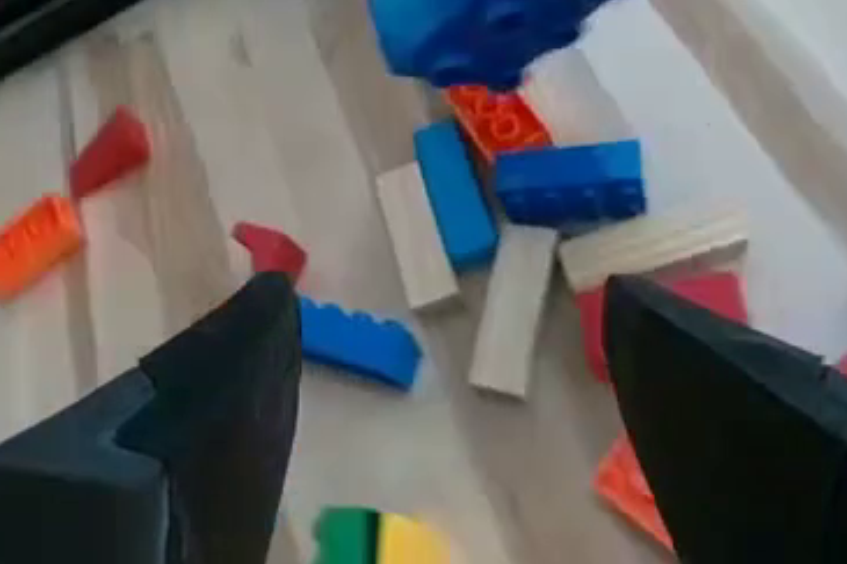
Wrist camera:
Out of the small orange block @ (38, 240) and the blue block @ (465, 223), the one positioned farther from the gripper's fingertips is the small orange block.
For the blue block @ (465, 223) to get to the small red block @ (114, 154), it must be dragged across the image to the left.
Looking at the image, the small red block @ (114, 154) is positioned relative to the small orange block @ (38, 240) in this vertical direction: up.
